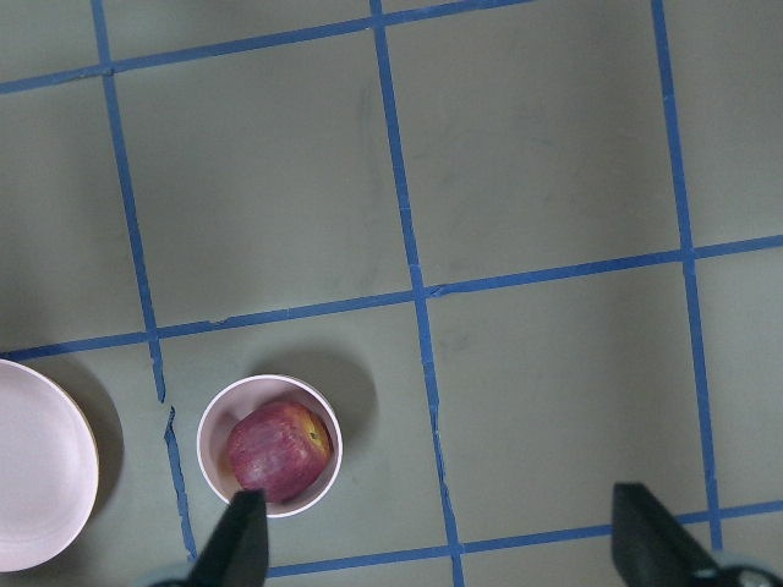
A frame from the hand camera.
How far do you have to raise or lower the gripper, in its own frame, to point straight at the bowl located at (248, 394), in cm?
Down by 6.7cm.
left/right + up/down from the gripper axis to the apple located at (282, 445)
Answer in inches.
Left by 4.2in / down by 3.8in.
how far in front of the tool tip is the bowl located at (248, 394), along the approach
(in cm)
About 34.2cm.
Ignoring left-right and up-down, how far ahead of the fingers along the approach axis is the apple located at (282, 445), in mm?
About 296mm.
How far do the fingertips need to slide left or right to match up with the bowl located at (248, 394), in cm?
Left by 14.5cm.
